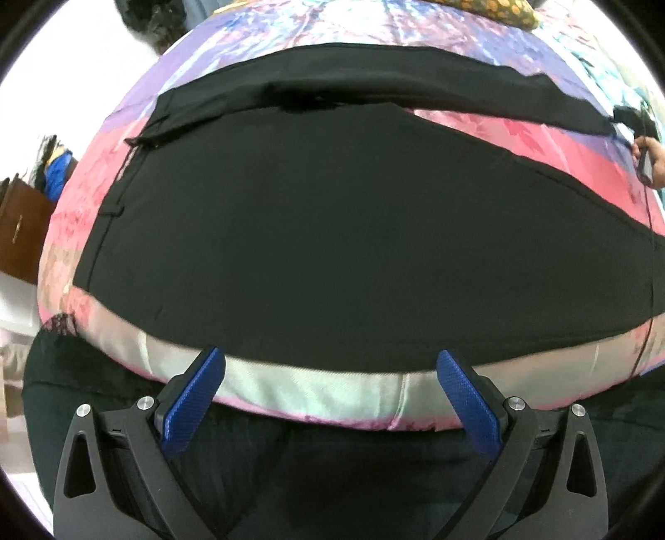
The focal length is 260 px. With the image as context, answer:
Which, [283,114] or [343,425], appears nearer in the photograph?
[343,425]

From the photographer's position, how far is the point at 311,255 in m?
0.17

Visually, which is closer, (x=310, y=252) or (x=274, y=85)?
(x=310, y=252)

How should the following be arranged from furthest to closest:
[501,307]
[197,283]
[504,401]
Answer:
[197,283] → [501,307] → [504,401]

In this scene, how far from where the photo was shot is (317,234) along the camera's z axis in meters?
0.17

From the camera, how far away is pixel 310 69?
22.9 centimetres

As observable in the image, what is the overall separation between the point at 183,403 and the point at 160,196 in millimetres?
212

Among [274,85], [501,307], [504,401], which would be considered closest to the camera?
[504,401]

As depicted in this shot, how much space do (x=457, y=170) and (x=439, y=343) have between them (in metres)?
0.14

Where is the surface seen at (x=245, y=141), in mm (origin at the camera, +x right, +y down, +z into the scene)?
(-76, -121, 200)

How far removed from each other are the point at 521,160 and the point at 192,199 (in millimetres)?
309

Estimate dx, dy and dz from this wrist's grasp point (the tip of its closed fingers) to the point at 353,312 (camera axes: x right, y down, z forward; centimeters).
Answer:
(1.5, -1.2, 2.5)

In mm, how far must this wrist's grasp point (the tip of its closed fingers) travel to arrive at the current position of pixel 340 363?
29

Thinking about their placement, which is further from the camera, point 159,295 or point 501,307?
point 159,295

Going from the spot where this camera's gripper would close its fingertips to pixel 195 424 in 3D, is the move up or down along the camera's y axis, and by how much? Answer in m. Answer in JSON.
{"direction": "down", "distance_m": 0.020}

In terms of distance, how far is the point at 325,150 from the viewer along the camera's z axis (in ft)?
0.62

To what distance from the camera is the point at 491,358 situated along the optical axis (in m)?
0.14

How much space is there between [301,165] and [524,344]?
0.706 feet

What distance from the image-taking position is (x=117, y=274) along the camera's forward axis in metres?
0.18

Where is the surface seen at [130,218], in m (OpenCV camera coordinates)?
(-0.202, -0.057, 0.198)

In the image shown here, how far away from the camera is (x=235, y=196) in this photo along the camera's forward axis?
0.607 feet

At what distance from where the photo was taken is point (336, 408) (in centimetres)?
15.5

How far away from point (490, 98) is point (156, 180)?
16.06 inches

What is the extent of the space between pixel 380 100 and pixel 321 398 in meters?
0.27

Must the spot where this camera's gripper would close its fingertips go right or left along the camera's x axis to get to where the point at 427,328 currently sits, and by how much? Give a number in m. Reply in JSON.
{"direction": "right", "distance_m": 0.061}

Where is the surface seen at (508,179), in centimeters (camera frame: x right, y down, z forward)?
(15.7, -8.4, 17.3)

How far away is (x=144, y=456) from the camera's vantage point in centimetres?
3.8
